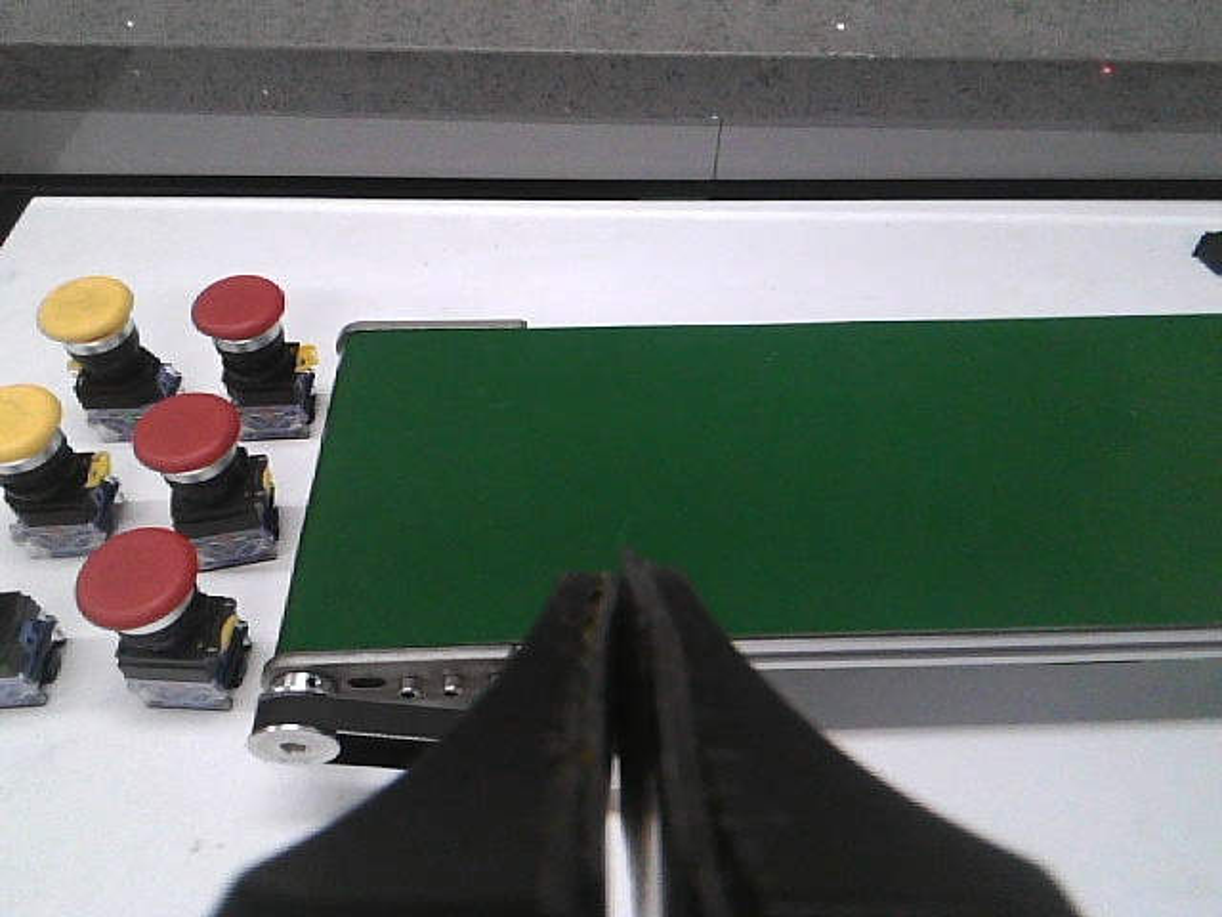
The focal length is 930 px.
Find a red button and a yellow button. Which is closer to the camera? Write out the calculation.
Red button: pixel (138, 577), depth: about 31.2 cm
Yellow button: pixel (86, 310), depth: about 39.3 cm
Compare the depths: 31.2 < 39.3
Closer: red button
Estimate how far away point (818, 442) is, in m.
0.362
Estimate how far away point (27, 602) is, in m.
0.352
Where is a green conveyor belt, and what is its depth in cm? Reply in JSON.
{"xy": [1016, 472], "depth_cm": 35.2}
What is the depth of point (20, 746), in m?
0.348
